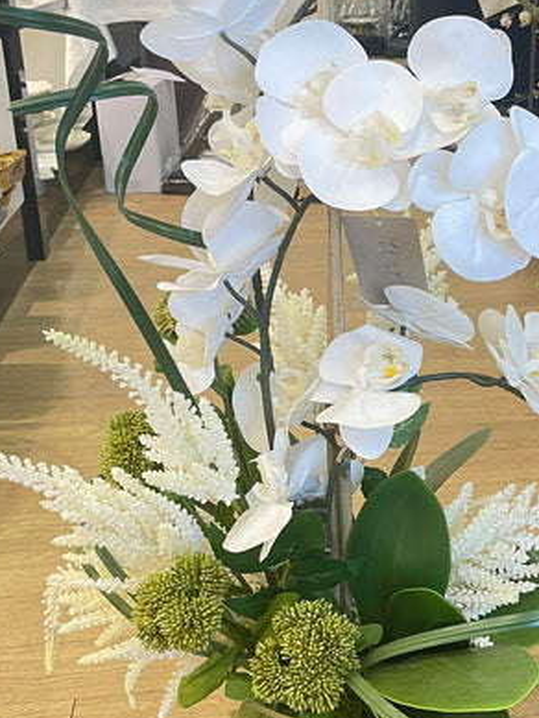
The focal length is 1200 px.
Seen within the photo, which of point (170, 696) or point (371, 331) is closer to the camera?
point (371, 331)

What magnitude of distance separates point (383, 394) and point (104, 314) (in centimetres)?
188

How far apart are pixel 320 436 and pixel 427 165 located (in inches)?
8.5

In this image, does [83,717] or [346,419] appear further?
[83,717]

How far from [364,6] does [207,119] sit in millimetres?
1237

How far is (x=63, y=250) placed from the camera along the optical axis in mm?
2964

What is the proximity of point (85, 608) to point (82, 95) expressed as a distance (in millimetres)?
377

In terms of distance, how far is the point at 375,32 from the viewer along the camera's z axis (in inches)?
253

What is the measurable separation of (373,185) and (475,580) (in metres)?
0.33

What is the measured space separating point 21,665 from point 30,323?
3.98 feet

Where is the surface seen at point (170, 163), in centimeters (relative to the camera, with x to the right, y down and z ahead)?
(-31, -61, 383)

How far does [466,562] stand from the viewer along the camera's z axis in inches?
31.8

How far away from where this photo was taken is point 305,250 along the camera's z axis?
2.90 metres

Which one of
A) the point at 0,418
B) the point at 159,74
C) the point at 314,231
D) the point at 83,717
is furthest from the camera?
the point at 314,231

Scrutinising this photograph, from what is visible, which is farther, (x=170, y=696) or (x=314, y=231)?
(x=314, y=231)

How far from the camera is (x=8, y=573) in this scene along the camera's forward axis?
1.46m

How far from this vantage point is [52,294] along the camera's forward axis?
2.61 metres

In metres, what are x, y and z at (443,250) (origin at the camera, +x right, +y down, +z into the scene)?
(0.08, -0.05, 0.57)

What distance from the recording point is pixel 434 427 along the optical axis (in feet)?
6.08

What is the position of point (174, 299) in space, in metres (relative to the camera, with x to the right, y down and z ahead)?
(-0.05, -0.03, 0.67)

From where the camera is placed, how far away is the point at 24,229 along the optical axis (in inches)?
111

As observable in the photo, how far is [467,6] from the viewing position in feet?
17.7

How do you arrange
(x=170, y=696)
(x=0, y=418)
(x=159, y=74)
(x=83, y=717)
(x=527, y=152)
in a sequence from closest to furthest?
(x=527, y=152), (x=159, y=74), (x=170, y=696), (x=83, y=717), (x=0, y=418)
